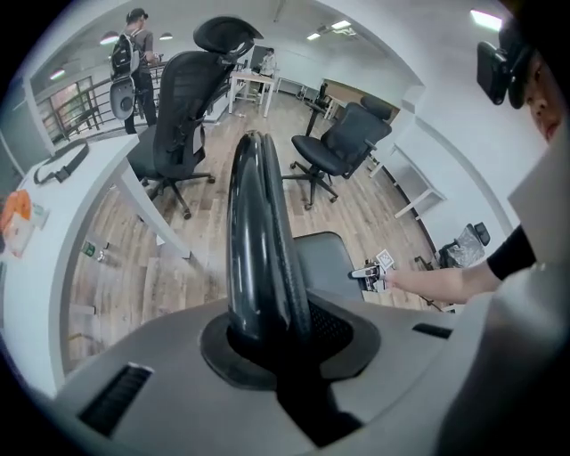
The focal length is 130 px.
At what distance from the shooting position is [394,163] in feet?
8.032

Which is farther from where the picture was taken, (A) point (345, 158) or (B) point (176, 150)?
(A) point (345, 158)

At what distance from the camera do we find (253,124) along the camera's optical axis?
196.3 centimetres

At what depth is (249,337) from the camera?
63 mm

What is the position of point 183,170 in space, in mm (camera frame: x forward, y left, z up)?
(638, 591, 318)

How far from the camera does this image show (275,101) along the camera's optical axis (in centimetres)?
335.2

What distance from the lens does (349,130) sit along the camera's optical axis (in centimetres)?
108.0

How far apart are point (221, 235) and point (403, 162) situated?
366.8 centimetres

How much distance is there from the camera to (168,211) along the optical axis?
0.851 m

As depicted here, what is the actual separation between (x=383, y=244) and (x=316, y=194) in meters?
0.978

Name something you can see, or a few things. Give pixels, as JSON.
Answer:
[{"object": "person", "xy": [143, 41]}]

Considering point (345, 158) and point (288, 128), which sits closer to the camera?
point (345, 158)

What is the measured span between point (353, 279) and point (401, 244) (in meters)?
1.628

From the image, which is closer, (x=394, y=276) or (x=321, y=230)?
(x=394, y=276)

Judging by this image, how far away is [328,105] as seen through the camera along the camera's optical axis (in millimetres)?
3637

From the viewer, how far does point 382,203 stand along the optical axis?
1.830m

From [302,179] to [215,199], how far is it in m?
0.858

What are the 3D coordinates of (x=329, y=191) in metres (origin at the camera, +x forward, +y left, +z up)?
(1.387, -0.484, 0.361)
